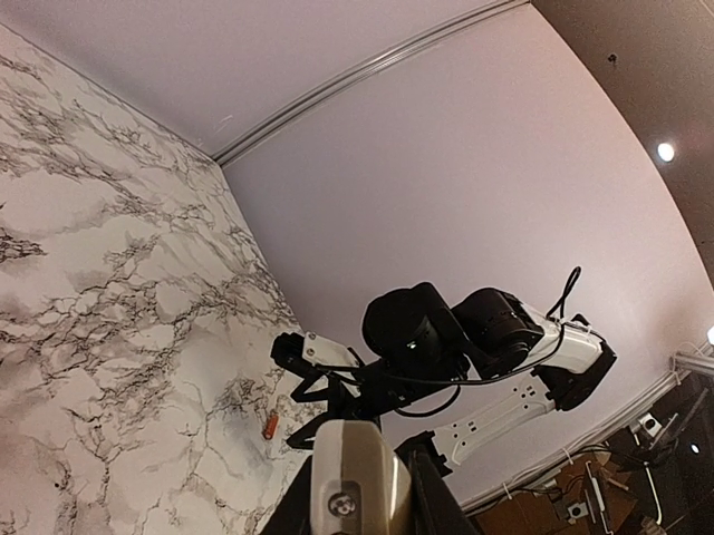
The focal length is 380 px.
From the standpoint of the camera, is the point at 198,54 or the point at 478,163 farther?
the point at 478,163

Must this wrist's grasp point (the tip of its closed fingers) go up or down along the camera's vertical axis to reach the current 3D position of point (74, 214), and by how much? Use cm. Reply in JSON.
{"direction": "up", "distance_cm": 11.2}

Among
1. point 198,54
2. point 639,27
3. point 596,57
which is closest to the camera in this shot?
point 198,54

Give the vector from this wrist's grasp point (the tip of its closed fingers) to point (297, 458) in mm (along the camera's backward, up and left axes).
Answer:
(-356, -187, 88)

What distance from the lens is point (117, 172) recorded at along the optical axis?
39.7cm

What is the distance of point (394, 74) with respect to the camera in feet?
2.730

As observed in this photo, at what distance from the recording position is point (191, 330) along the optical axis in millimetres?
399

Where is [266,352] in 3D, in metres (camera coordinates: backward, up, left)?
(-0.549, -0.117, 0.148)

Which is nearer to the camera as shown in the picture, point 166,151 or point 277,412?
point 277,412

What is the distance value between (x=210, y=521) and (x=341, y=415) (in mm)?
164

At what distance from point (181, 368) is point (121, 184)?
245 mm

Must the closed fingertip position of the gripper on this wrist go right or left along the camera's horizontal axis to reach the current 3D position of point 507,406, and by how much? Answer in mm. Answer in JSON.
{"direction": "right", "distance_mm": 216}

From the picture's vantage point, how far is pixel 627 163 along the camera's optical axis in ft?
2.400

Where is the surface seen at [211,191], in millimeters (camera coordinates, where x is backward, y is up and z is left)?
(-691, 167, 302)

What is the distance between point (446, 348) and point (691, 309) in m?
0.810

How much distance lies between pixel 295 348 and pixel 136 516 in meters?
0.207

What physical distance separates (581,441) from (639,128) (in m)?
2.188

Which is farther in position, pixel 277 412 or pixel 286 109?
pixel 286 109

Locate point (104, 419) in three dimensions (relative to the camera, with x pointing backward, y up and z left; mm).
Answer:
(-219, -107, 192)

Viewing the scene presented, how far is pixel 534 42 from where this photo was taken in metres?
0.782

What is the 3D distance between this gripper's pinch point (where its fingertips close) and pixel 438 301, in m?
0.233

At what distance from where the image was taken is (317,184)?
2.734 feet

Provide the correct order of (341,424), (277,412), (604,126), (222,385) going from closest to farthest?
(341,424) < (222,385) < (277,412) < (604,126)

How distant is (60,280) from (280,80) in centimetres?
65.7

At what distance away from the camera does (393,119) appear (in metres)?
0.822

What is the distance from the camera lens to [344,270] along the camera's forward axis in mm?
809

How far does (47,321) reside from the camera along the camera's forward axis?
21.1 cm
